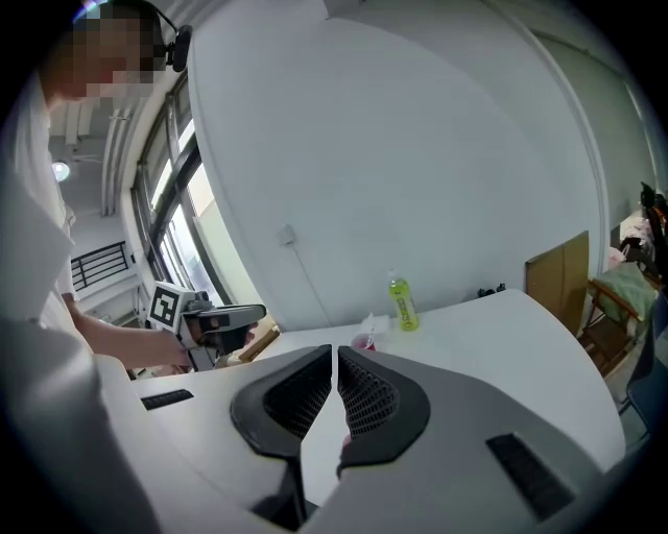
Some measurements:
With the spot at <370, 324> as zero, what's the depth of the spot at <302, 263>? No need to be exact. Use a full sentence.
Seen from the camera, the spot at <302, 263> lies further off than the spot at <370, 324> by about 10 inches.
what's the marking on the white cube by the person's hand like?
it's a blocky black and white square marker, like a printed tag.
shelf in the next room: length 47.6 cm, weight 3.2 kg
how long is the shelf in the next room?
47.6 cm
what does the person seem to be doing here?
using hand-held grippers at a table
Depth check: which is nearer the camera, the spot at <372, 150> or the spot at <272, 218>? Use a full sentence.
The nearer to the camera, of the spot at <372, 150> and the spot at <272, 218>, is the spot at <372, 150>.
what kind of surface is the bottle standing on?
a white tabletop
